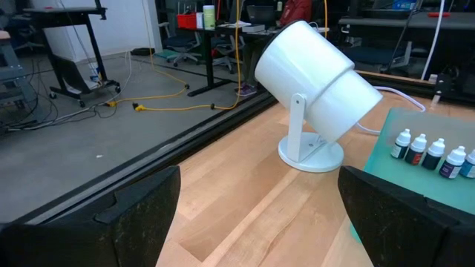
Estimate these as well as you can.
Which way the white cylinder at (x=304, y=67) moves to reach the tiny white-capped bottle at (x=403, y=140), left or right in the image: right.
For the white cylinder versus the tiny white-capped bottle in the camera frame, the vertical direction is up.
